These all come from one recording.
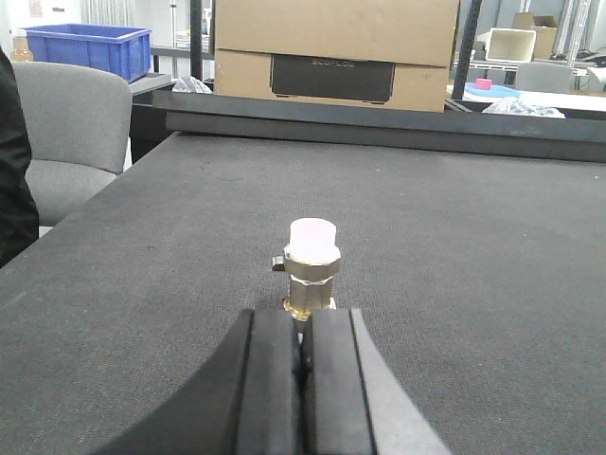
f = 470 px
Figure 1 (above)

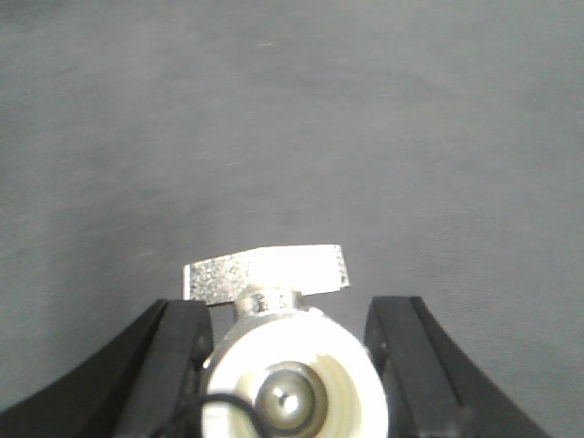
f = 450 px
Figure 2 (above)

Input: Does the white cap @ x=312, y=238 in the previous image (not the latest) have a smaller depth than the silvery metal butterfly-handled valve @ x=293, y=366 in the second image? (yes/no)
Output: no
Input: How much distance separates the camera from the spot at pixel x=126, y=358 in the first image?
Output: 31.7 centimeters
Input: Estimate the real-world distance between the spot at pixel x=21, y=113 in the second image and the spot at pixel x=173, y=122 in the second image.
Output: 16.2 centimeters
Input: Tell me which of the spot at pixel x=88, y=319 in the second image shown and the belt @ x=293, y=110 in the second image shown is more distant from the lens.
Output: the belt @ x=293, y=110 in the second image shown
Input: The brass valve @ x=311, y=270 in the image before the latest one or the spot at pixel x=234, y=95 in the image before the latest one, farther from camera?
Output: the spot at pixel x=234, y=95 in the image before the latest one
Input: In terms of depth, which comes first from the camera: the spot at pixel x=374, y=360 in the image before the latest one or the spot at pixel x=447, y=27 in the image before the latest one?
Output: the spot at pixel x=374, y=360 in the image before the latest one
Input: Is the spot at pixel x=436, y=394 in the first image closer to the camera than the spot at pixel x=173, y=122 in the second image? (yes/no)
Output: yes
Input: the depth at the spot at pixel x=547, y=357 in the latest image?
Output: 40.4 centimeters
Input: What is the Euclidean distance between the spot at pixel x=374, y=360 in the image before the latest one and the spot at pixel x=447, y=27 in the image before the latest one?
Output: 88.5 centimeters
